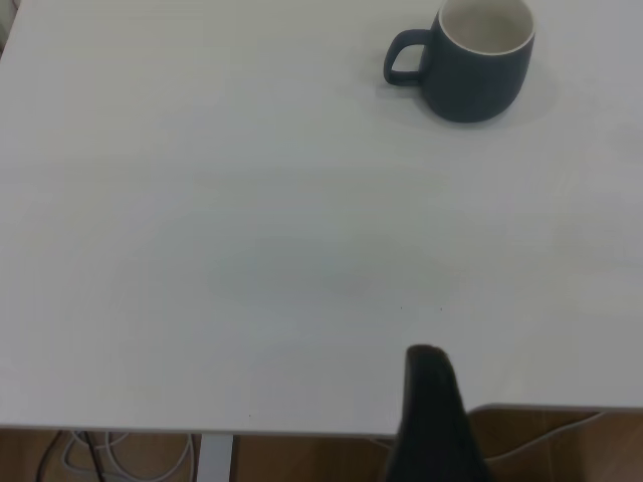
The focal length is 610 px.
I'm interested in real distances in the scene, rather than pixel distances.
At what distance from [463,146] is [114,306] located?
13.17 inches

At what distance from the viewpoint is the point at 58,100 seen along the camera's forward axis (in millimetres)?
581

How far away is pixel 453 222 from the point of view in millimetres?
531

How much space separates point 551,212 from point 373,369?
0.211 m

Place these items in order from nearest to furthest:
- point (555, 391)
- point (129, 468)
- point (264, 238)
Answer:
point (555, 391) → point (264, 238) → point (129, 468)

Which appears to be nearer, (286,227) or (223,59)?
(286,227)

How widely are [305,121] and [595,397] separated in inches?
13.32

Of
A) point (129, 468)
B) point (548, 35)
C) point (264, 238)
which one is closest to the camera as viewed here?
point (264, 238)

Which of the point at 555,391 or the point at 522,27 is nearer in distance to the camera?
the point at 555,391

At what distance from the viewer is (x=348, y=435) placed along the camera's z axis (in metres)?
0.454

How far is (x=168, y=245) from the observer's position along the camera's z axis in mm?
518

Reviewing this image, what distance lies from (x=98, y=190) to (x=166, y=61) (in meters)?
0.152

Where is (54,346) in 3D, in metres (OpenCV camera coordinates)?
(-0.211, 0.076, 0.479)

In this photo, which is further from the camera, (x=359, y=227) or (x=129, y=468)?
(x=129, y=468)

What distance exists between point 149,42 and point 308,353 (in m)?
0.355

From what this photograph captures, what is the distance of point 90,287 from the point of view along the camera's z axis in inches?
19.72

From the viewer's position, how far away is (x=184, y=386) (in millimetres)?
466

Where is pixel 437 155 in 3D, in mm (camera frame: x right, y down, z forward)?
(99, -85, 561)

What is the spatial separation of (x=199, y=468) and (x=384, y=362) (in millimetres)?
853

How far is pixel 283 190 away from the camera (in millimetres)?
543

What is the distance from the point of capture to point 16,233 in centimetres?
52.1

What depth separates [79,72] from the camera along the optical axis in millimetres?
595

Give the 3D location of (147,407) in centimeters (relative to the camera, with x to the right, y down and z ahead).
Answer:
(-13.4, 11.8, 45.9)
